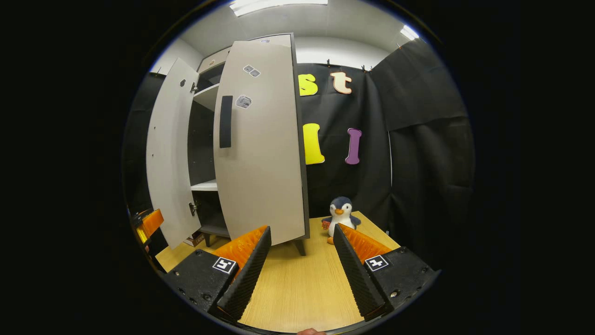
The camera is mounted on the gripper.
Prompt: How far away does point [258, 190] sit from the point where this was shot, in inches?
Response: 13.2 inches

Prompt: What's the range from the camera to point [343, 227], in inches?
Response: 5.3 inches

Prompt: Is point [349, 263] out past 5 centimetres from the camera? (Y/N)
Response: Y

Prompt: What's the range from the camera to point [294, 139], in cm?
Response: 35.1 centimetres

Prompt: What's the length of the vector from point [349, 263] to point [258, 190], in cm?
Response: 28.8 centimetres

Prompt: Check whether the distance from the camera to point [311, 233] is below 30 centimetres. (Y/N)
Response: N

